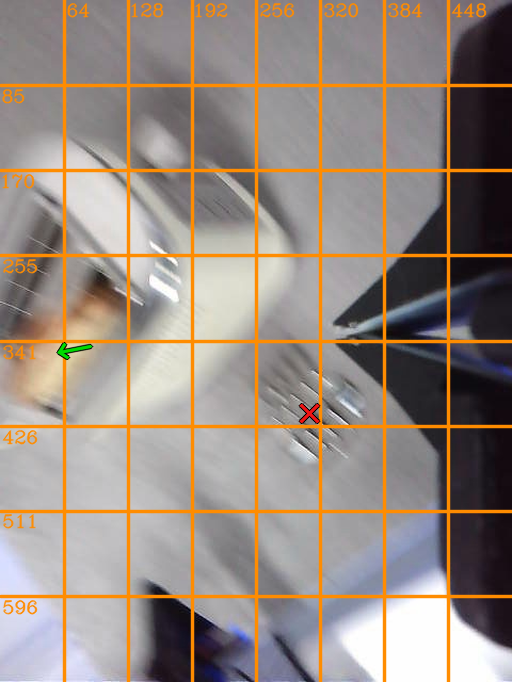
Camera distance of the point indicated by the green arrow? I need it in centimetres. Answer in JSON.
{"estimate_cm": 39.1}
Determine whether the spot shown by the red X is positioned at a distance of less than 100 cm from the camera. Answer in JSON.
{"estimate": true}
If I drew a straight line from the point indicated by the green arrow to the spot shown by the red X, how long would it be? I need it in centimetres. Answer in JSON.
{"estimate_cm": 25.5}
